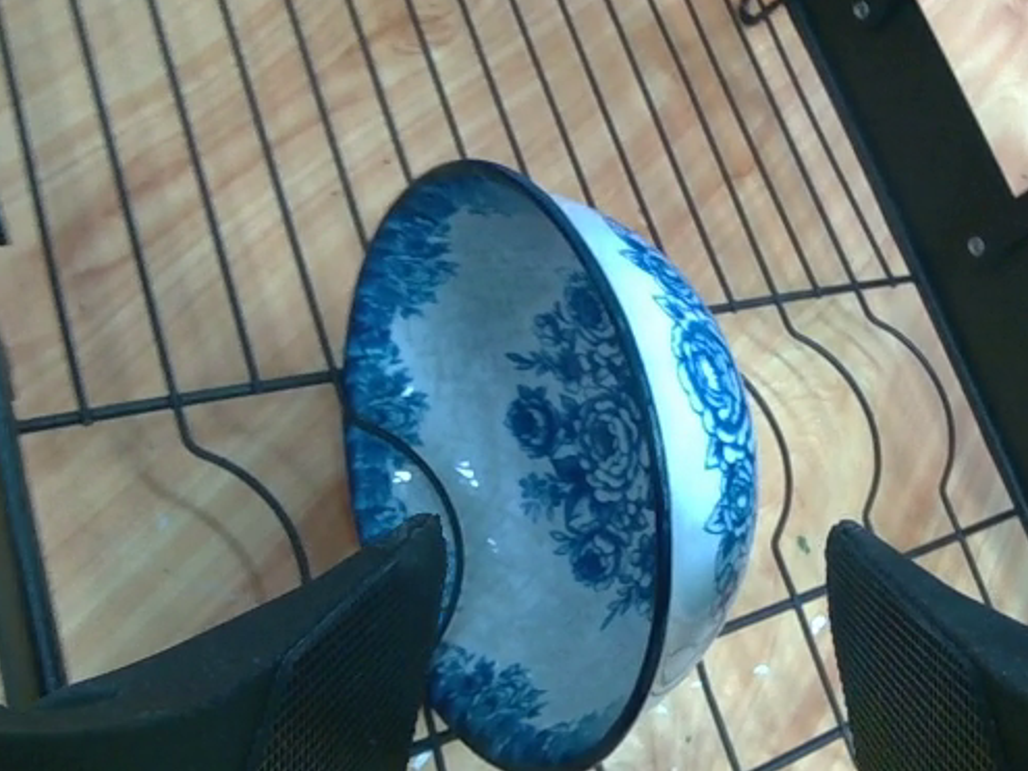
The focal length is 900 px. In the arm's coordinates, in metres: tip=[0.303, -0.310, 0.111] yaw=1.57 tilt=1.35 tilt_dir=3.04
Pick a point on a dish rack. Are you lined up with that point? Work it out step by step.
Dish rack: pixel (979, 269)
Spot straight below the gripper: (632, 534)
Error right in the picture ≈ 0.146 m
Error up in the picture ≈ 0.132 m
Picture right, in the arm's axes = (cos(yaw), sin(yaw)) = (cos(1.57), sin(1.57)) = (0.001, 1.000)
Picture up, in the arm's axes = (-sin(yaw), cos(yaw)) = (-1.000, 0.001)
Move = error right · picture right + error up · picture up = 0.146 · (0.001, 1.000) + 0.132 · (-1.000, 0.001) = (-0.132, 0.146) m
Goal = tip + move = (0.303, -0.310) + (-0.132, 0.146) = (0.171, -0.164) m
Length of the move = √((-0.132)² + 0.146²) = 0.197 m
Lined up (within 0.02 m)? 0.197 ≥ 0.02, so no
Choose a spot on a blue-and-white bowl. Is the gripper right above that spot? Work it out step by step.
Blue-and-white bowl: pixel (572, 416)
Spot straight below the gripper: (632, 534)
Error right in the picture ≈ 0.006 m, ignoring height (the point only appears left of the landing spot because of the viewpoint)
Error up in the picture ≈ 0.047 m
Picture right, in the arm's axes = (cos(yaw), sin(yaw)) = (cos(1.57), sin(1.57)) = (0.001, 1.000)
Picture up, in the arm's axes = (-sin(yaw), cos(yaw)) = (-1.000, 0.001)
Move = error right · picture right + error up · picture up = 0.006 · (0.001, 1.000) + 0.047 · (-1.000, 0.001) = (-0.047, 0.006) m
Goal = tip + move = (0.303, -0.310) + (-0.047, 0.006) = (0.256, -0.304) m
Length of the move = √((-0.047)² + 0.006²) = 0.047 m
Lined up (within 0.02 m)? 0.047 ≥ 0.02, so no
